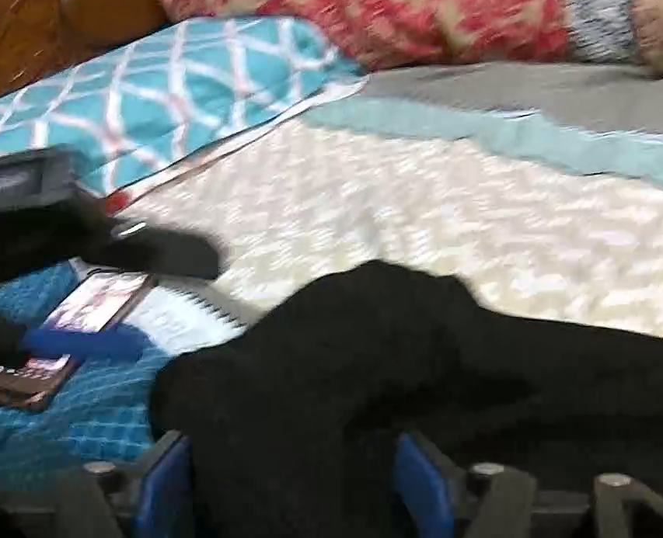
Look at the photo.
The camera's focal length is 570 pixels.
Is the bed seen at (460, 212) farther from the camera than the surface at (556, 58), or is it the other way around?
the surface at (556, 58)
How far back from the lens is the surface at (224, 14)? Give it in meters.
around 0.856 meters
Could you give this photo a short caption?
Black cloth on a bed near a phone
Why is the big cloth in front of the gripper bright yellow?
It's actually black, not yellow.
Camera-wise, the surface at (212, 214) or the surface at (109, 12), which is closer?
the surface at (212, 214)
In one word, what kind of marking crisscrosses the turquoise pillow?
Lines
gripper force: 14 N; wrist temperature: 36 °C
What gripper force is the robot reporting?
14 N
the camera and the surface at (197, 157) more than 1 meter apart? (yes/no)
no
